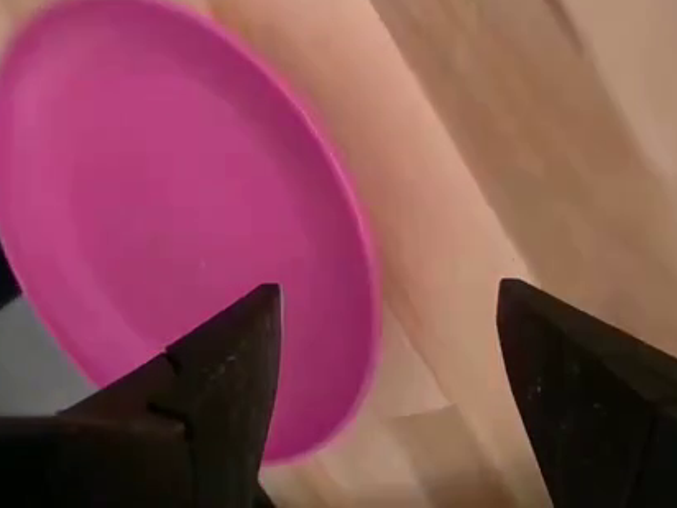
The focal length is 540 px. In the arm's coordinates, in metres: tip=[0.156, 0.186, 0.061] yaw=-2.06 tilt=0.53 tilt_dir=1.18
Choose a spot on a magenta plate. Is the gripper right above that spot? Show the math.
Magenta plate: pixel (166, 229)
Where the gripper would land: (493, 194)
Gap right in the image ≈ -0.121 m
Gap up in the image ≈ -0.032 m
Image right, in the arm's axes = (cos(yaw), sin(yaw)) = (cos(-2.06), sin(-2.06)) = (-0.470, -0.883)
Image up, in the arm's axes = (-sin(yaw), cos(yaw)) = (0.883, -0.470)
Move = gap right * image right + gap up * image up = -0.121 * (-0.470, -0.883) + (-0.032) * (0.883, -0.470) = (0.029, 0.122) m
New position = tip + move = (0.156, 0.186) + (0.029, 0.122) = (0.185, 0.308) m
Length of the move = sqrt(0.029^2 + 0.122^2) = 0.125 m
Lined up (within 0.02 m)? 0.125 >= 0.02, so no
